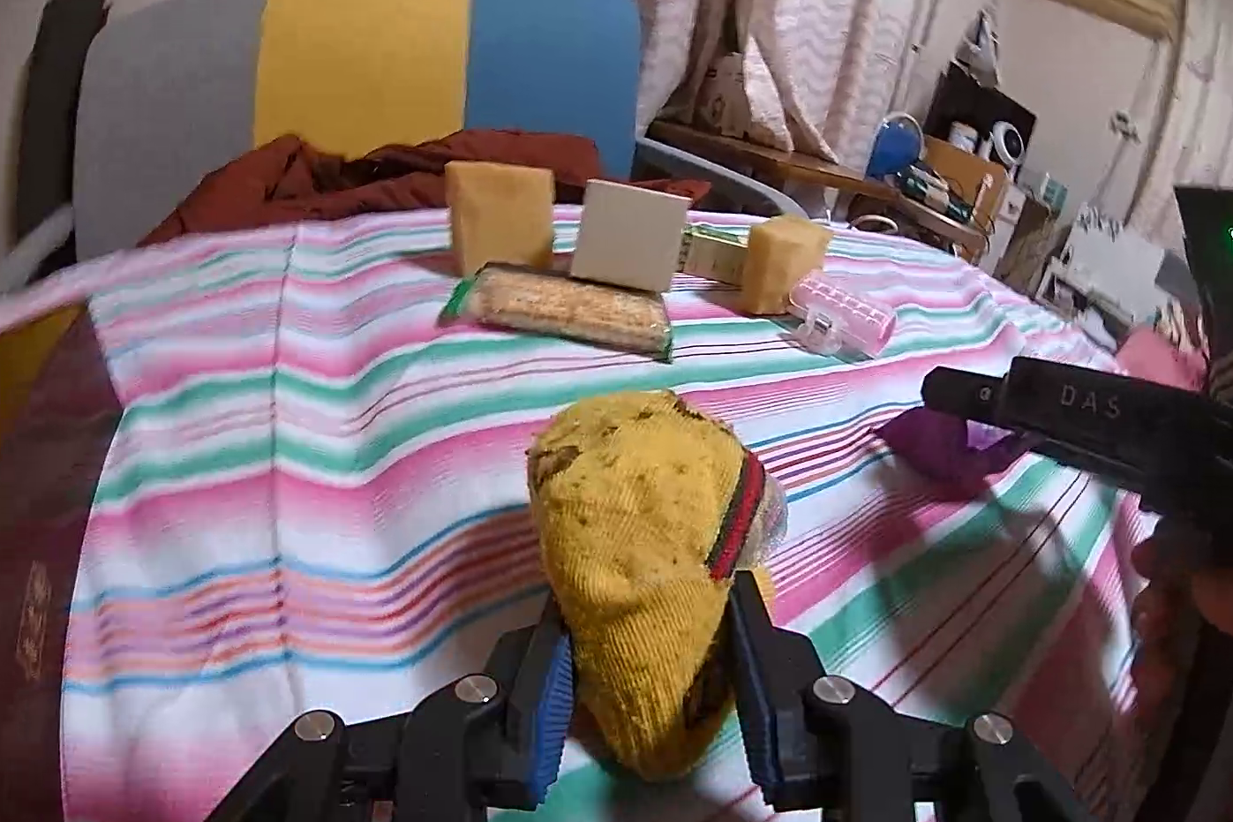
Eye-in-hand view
the white block breadth - 0.048 metres
distance from the striped bedspread at [309, 528] to the dark red cloth at [284, 181] - 0.524 metres
depth to the striped bedspread - 0.137 metres
the white block z-depth - 0.243 metres
